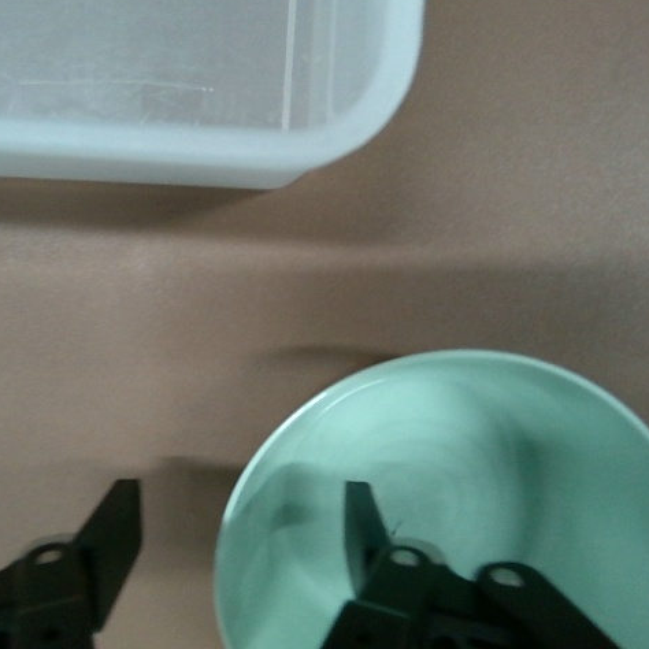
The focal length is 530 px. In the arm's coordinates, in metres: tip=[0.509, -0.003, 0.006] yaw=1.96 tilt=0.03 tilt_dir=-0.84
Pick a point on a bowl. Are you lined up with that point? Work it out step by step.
Bowl: pixel (490, 456)
Where the gripper would land: (240, 526)
Error right in the picture ≈ 0.080 m
Error up in the picture ≈ 0.018 m
Picture right, in the arm's axes = (cos(yaw), sin(yaw)) = (cos(1.96), sin(1.96)) = (-0.379, 0.925)
Picture up, in the arm's axes = (-sin(yaw), cos(yaw)) = (-0.925, -0.379)
Move = error right × picture right + error up × picture up = 0.080 × (-0.379, 0.925) + 0.018 × (-0.925, -0.379) = (-0.047, 0.067) m
Goal = tip + move = (0.509, -0.003) + (-0.047, 0.067) = (0.462, 0.064) m
Distance to move = √((-0.047)² + 0.067²) = 0.082 m
Lined up (within 0.02 m)? 0.082 ≥ 0.02, so no
